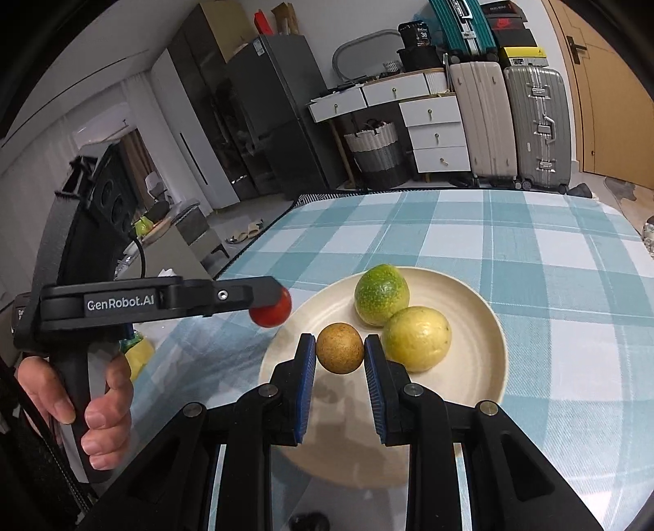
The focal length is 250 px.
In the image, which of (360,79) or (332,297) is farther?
(360,79)

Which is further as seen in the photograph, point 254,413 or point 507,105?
point 507,105

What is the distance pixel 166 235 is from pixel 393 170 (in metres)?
1.41

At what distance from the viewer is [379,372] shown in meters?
0.09

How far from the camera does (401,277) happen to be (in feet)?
0.68

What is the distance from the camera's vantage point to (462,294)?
0.643ft

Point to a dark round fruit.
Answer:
(309, 522)

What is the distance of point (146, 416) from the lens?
229 millimetres

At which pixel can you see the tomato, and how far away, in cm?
[272,311], 16.2 cm

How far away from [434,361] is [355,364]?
0.228 ft

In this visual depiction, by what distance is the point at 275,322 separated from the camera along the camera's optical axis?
0.548 ft

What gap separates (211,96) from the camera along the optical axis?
67.43 inches

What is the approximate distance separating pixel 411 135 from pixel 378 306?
1.47 meters

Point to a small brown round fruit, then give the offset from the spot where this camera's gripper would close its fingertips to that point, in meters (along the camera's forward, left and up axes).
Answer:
[340, 348], offset (-0.014, 0.000, 0.006)

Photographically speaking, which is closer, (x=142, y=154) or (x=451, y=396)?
(x=451, y=396)

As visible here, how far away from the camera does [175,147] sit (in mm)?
2386

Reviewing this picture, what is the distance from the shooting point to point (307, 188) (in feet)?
6.46

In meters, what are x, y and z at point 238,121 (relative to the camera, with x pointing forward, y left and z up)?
(1.857, 0.942, 1.518)

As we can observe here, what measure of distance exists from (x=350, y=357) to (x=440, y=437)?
0.212 ft

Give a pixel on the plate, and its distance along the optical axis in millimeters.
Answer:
(482, 368), 154 millimeters

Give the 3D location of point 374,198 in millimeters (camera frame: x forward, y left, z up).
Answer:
(456, -68, 161)
